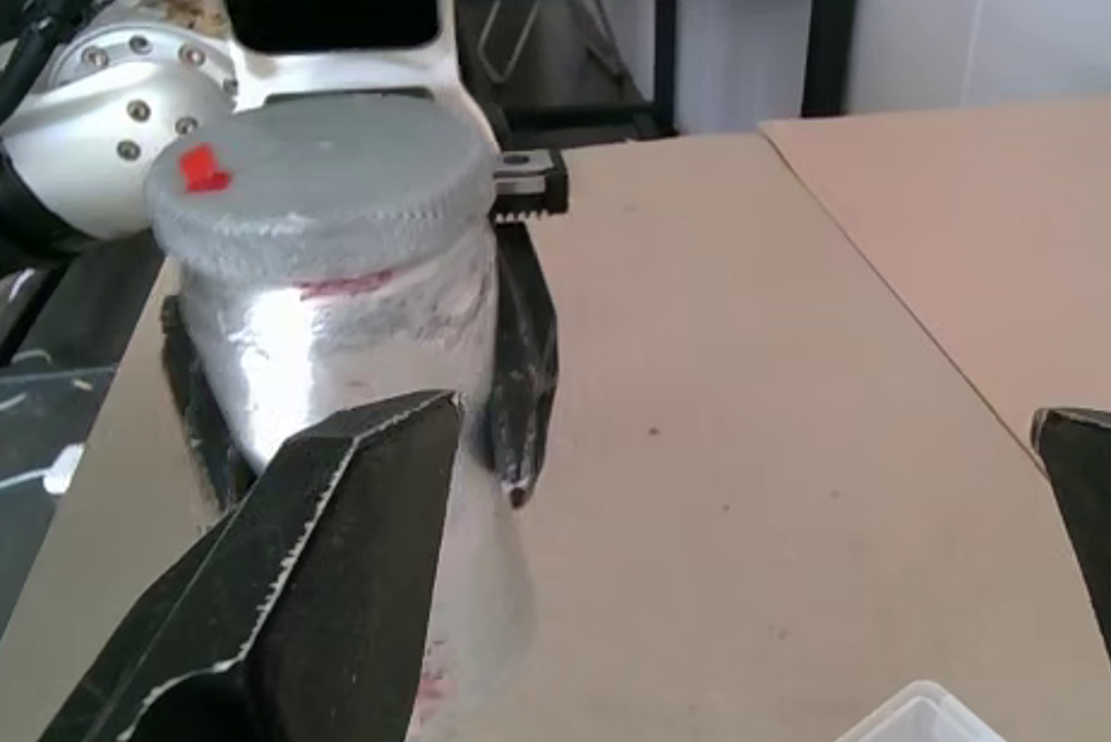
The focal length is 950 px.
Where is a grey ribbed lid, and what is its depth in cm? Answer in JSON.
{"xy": [356, 183], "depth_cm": 13.7}
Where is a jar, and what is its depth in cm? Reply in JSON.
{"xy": [322, 224], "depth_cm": 12.7}
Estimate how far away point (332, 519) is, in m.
0.070
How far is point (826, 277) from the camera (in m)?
0.527
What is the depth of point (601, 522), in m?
0.363
